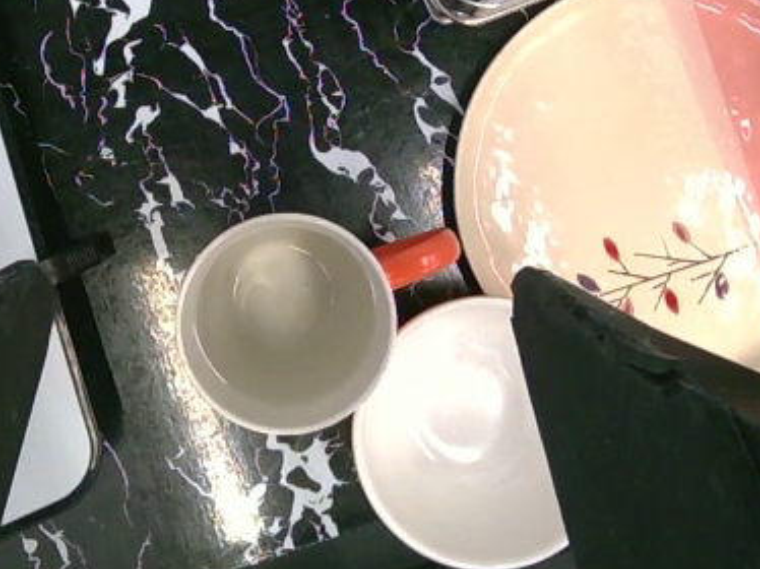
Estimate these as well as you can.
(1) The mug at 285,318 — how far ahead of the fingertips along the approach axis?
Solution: 80 millimeters.
